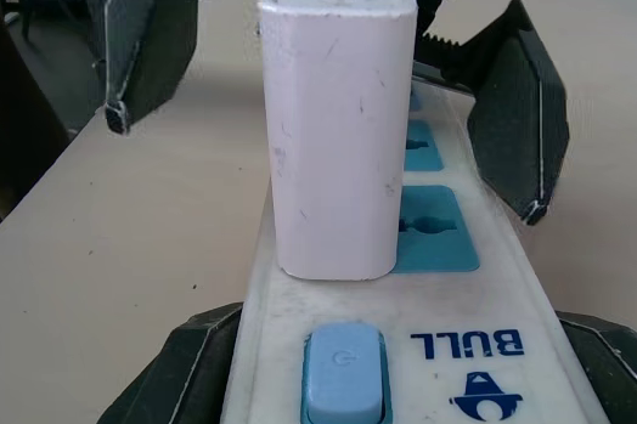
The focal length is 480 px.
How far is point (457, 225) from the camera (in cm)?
9.9
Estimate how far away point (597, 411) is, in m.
0.066
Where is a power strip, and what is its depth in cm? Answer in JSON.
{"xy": [499, 423], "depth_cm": 6.6}
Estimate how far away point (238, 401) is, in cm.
6.7
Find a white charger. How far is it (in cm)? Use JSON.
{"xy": [337, 38], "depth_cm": 6.5}
